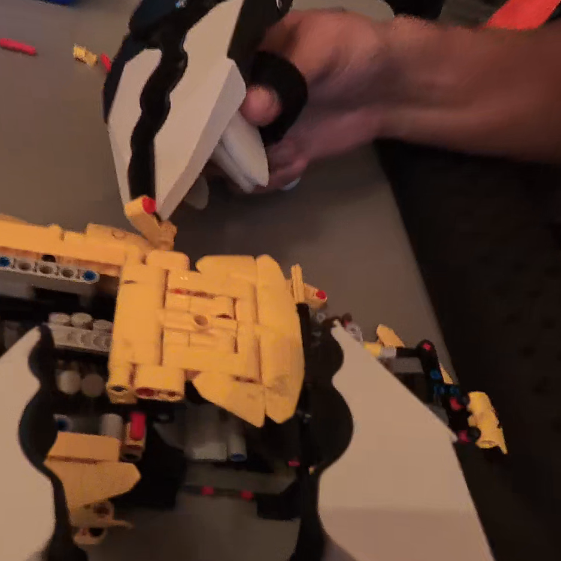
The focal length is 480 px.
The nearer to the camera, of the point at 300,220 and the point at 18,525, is the point at 18,525.
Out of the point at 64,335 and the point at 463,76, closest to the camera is the point at 64,335.
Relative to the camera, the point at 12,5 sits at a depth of 37.7 cm.
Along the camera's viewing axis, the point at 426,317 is 29.8 cm out.
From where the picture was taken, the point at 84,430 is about 15.0 cm away.
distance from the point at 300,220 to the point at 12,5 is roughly 27.9 cm
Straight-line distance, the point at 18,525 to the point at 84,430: 9.5 cm.
